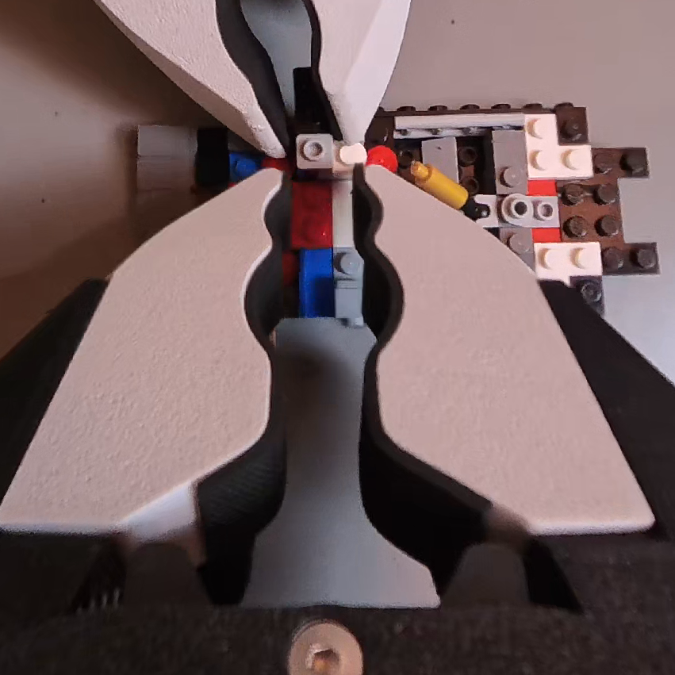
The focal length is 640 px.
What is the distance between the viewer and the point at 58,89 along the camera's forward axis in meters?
0.15

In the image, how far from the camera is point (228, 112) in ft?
0.41

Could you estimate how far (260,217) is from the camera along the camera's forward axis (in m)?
0.11

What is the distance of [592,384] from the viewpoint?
0.08 metres

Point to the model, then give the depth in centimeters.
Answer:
(318, 237), 14.4 centimeters

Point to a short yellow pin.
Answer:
[439, 184]

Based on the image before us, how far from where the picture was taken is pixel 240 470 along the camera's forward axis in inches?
2.86
